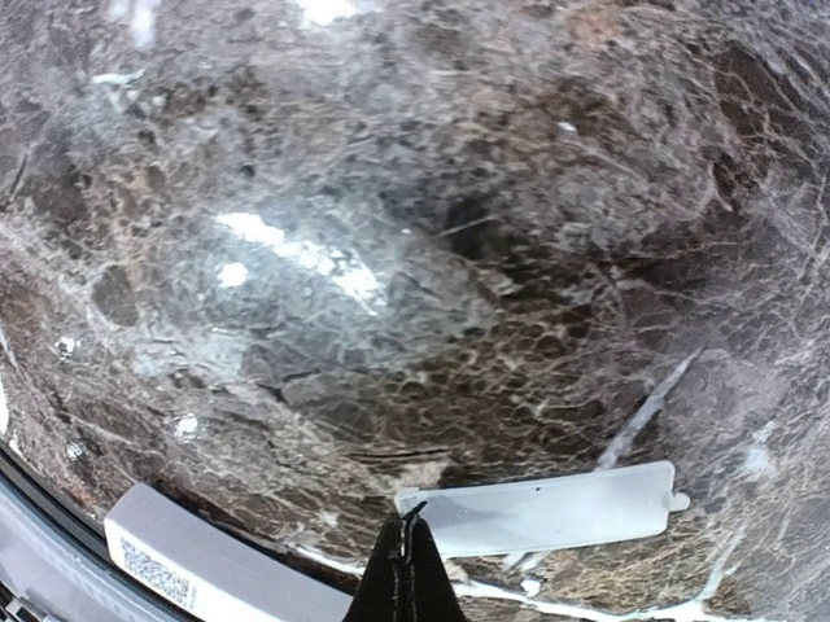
### Aligning with the thin white plastic cover at (x=617, y=504). Lateral correction? Vertical correction?
[A] left by 49 mm, up by 10 mm
[B] right by 49 mm, up by 10 mm
B

